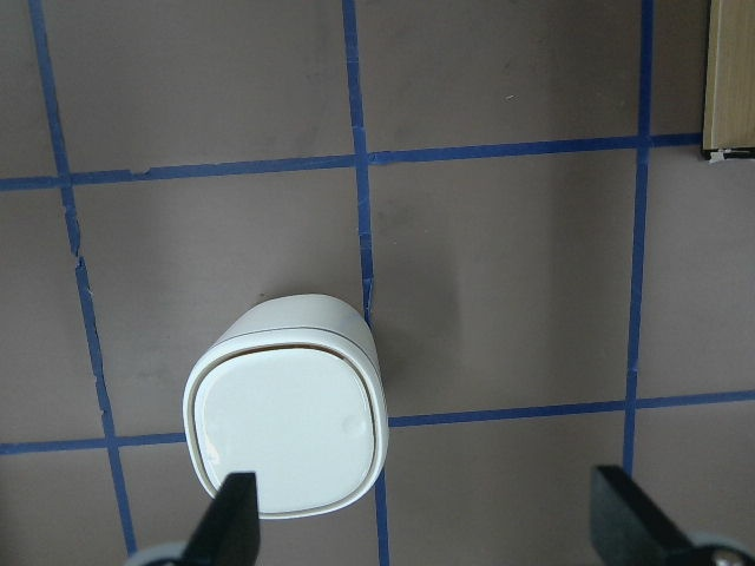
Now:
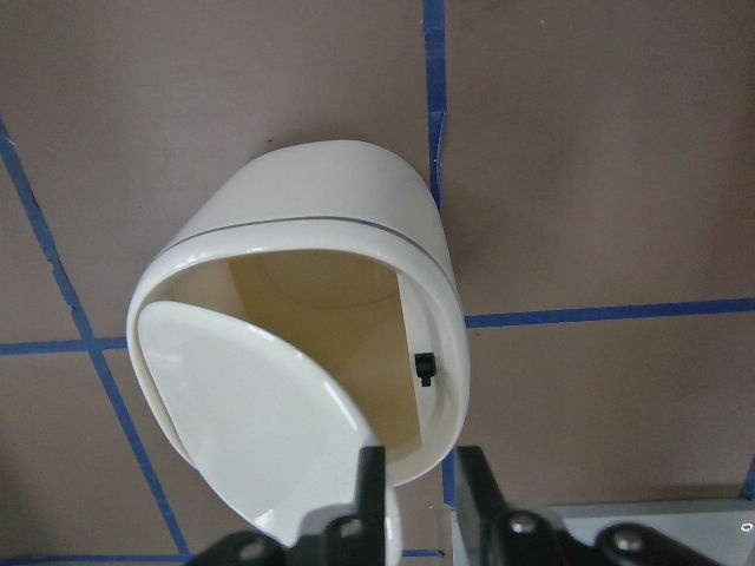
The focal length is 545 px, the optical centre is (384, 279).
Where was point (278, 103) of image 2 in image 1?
[270, 272]
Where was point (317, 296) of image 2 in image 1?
hidden
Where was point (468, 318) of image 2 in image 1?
[395, 419]
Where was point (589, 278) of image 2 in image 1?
[474, 389]
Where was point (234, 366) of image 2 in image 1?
[241, 418]
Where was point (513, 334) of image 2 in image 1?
[427, 431]
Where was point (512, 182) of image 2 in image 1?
[418, 322]
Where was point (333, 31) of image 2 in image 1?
[306, 232]
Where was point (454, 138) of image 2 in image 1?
[380, 295]
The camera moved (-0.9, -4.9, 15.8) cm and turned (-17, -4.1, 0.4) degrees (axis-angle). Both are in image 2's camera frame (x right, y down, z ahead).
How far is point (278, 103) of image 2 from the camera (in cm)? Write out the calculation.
In image 1: (270, 272)
Lens distortion: small
With the camera's turn undone = (270, 272) rotated by (17, 4.1, -0.4) degrees = (305, 107)
Parallax in x = 305 - 278 = 27 px
Pixels from centre = 305 - 384 = -79 px
Depth = (focal length * move right - pixels from centre * move ahead) / parallax = (545 * (-0.9) - (-79) * 15.8) / 27 = (-490.5 - (-1248.2)) / 27 = 757.7 / 27 = 28.1 cm
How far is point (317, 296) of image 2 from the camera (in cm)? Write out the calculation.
In image 1: hidden, so can't triangulate
Estimated depth ~ 34.4 cm
